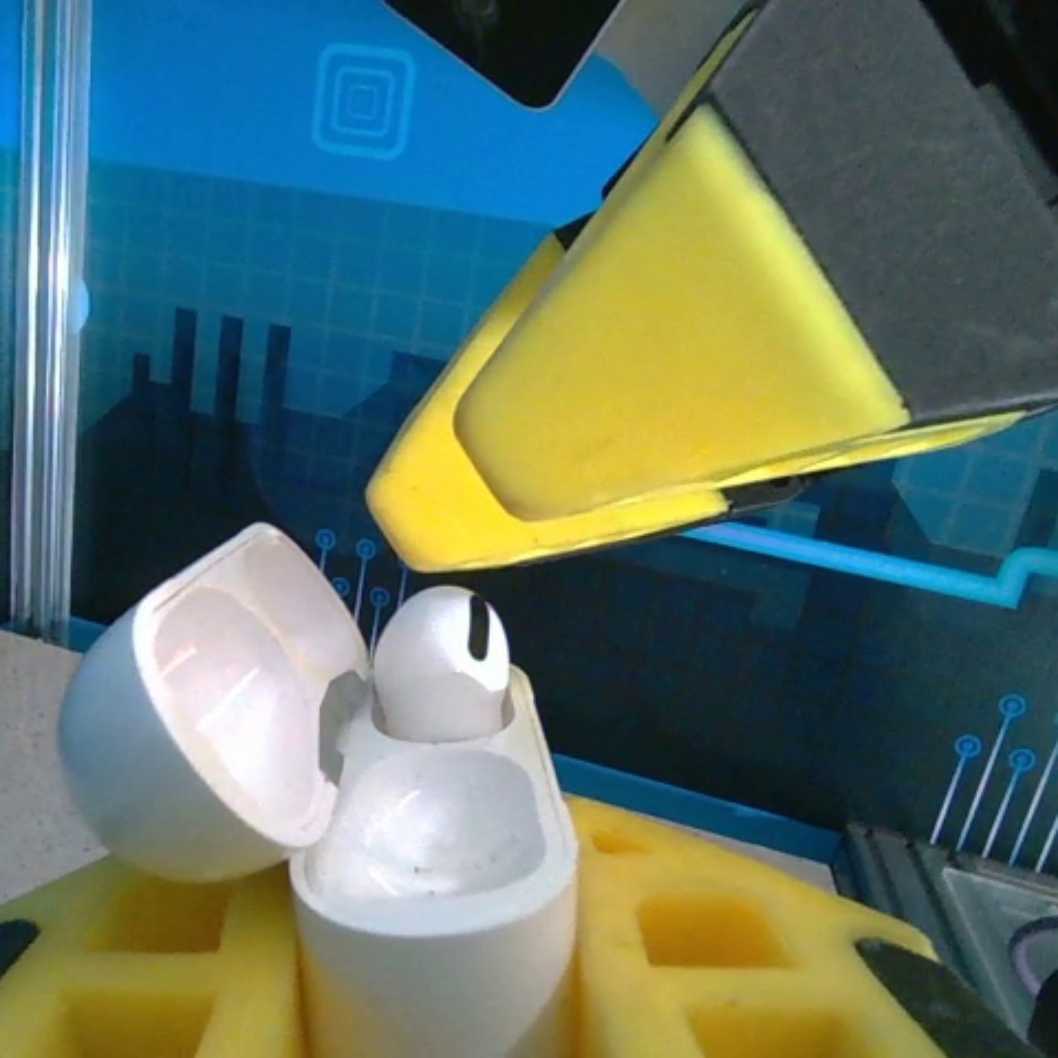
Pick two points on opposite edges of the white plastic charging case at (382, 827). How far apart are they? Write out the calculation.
Physical span ≈ 4.1 cm
Endpoints: (148, 598), (565, 1006)
Apparent span = √((565 − 148)² + (1006 − 598)²) = 583 px
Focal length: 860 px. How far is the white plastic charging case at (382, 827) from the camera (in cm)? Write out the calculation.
Depth = focal length × physical span / apparent span = 860 × 4.1 / 583 = 6.0 cm
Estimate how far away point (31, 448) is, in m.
0.749
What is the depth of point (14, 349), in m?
0.725
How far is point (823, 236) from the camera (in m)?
0.076
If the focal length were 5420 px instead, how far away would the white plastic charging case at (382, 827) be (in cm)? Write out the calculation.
Depth = focal length × physical span / apparent span = 5420 × 4.1 / 583 = 38.1 cm
